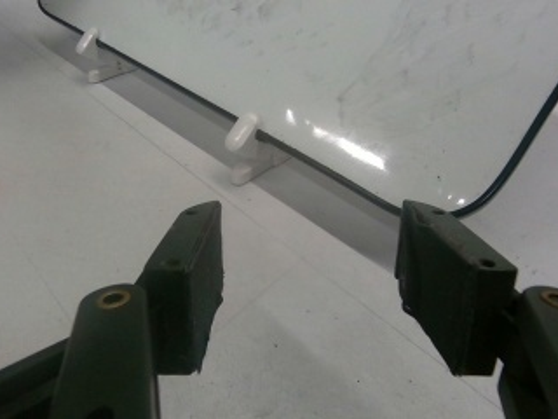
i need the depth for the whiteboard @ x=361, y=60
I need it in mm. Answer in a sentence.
It's 182 mm away.
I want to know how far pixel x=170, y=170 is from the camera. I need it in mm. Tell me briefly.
About 225 mm from the camera.
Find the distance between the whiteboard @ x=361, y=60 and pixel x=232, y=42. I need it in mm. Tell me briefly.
Close to 81 mm.
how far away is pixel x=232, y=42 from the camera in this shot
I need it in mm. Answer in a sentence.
The camera is 220 mm from pixel x=232, y=42.
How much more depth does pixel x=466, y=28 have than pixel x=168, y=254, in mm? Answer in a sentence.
That's about 88 mm.
